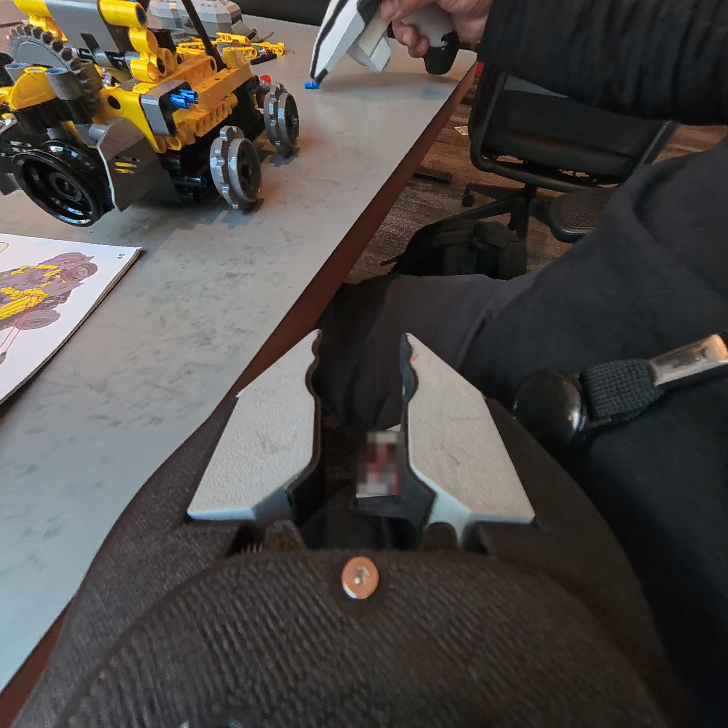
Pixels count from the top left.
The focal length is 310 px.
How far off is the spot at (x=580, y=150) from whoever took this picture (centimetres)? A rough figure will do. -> 88
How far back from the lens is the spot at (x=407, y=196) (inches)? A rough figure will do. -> 61
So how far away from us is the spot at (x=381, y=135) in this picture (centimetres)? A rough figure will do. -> 26
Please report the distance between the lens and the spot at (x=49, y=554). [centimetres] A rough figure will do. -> 8
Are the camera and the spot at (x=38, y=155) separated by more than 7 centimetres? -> Yes
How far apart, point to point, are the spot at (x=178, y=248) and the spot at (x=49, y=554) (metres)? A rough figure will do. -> 0.14
